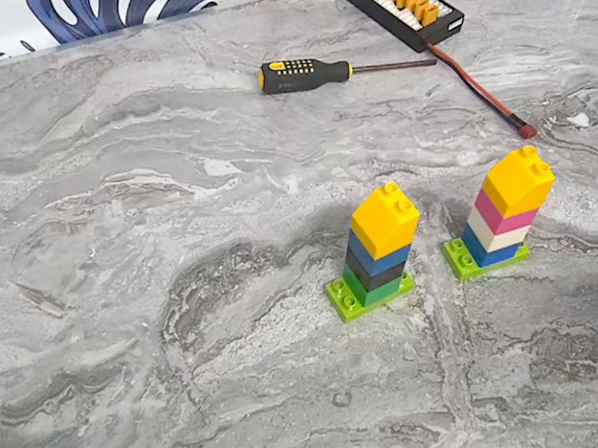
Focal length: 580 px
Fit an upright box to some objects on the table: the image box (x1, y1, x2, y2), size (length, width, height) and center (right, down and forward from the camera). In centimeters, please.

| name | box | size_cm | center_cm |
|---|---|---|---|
| toy block tower | [326, 182, 420, 322] | [5.9, 3.1, 9.9] | [5.5, 2.6, 41.9] |
| toy block tower | [444, 146, 556, 280] | [6.2, 3.2, 9.6] | [15.6, 0.1, 44.7] |

